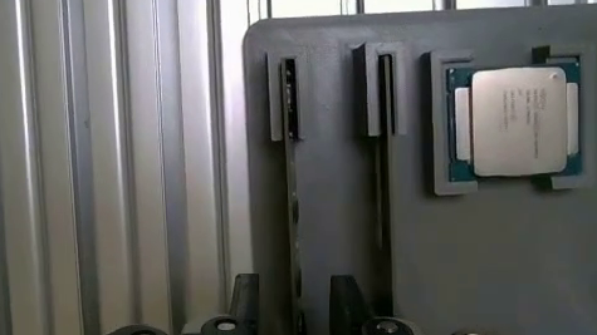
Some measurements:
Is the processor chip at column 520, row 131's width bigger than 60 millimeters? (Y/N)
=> N
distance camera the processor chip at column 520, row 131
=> 192 millimeters
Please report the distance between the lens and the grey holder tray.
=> 209 millimeters
